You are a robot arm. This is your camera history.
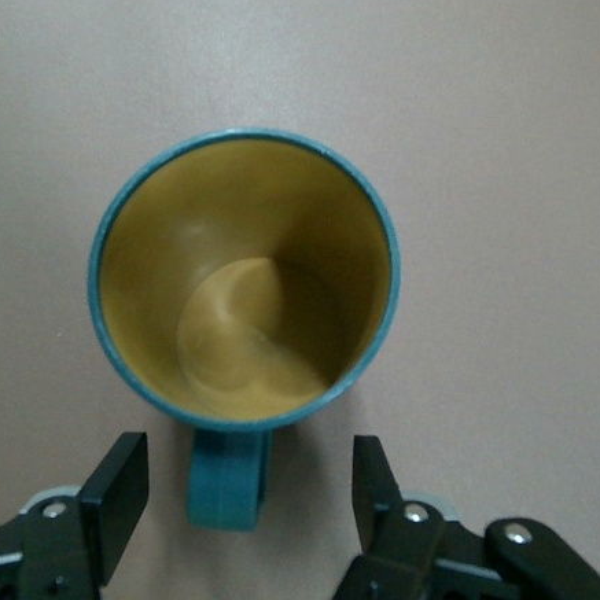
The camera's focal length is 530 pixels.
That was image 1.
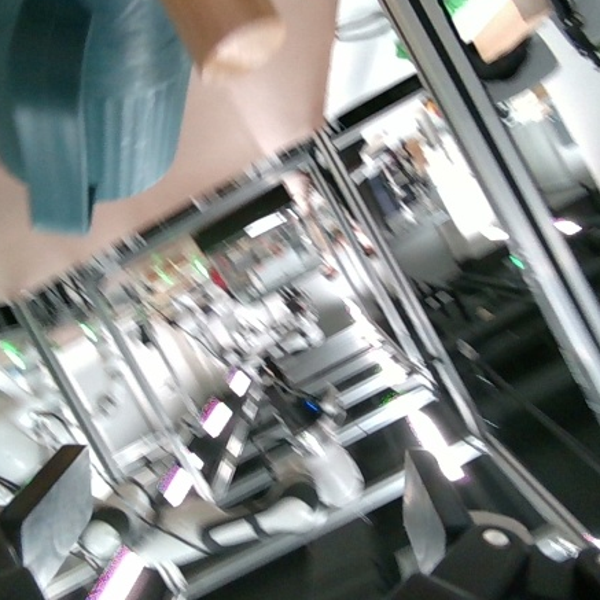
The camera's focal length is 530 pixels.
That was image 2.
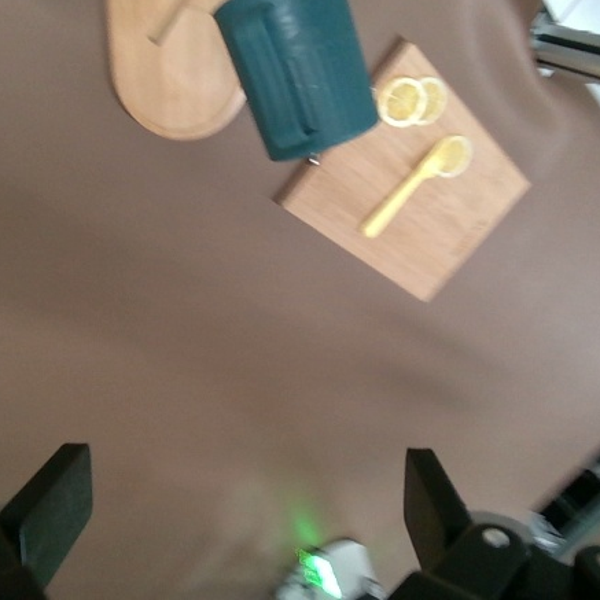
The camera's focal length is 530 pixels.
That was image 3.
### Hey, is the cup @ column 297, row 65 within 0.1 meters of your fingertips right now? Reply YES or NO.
NO

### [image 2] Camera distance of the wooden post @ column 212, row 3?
0.119 meters

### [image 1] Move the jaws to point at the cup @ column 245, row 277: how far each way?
0.006 meters to the left, then 0.055 meters up

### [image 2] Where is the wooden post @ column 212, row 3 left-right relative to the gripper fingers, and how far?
0.006 meters to the left

